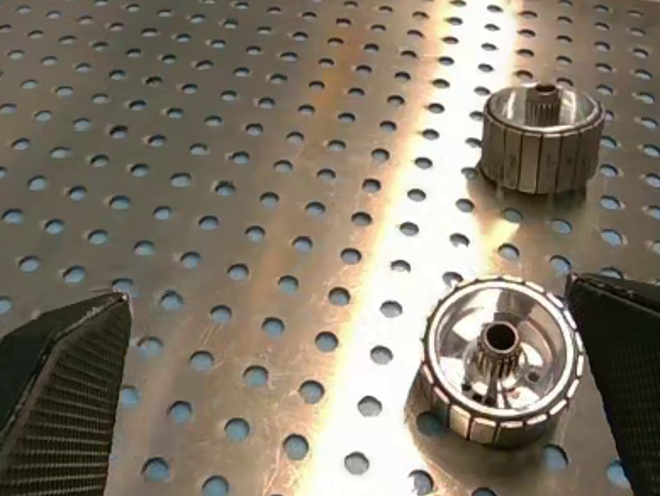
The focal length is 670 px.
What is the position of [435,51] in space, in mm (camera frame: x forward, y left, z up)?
(270, -42, 79)

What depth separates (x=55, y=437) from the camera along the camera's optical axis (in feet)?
0.240

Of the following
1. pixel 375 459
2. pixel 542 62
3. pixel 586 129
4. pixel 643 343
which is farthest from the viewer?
pixel 542 62

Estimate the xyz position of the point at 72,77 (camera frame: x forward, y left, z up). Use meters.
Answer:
(0.249, 0.099, 0.066)

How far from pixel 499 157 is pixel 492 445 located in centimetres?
9.5

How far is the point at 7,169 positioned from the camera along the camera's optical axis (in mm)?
218

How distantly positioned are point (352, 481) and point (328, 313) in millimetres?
47

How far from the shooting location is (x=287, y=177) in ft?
0.728

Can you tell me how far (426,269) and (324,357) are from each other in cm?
4.4

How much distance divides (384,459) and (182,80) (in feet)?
0.517

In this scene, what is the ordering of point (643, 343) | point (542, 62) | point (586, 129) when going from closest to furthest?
point (643, 343)
point (586, 129)
point (542, 62)

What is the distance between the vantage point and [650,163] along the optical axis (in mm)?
239

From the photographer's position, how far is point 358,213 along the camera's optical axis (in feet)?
0.709

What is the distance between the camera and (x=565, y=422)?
0.177m

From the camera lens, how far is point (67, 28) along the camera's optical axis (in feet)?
0.881

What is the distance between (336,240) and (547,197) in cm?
7.4

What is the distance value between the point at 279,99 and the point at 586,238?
0.116 metres

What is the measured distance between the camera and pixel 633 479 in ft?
0.297

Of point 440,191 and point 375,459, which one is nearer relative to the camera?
point 375,459

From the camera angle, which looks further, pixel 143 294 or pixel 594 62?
pixel 594 62

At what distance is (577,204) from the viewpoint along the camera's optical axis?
22.5 cm

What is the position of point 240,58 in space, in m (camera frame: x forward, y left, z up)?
(0.259, 0.035, 0.075)

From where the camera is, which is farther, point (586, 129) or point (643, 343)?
point (586, 129)
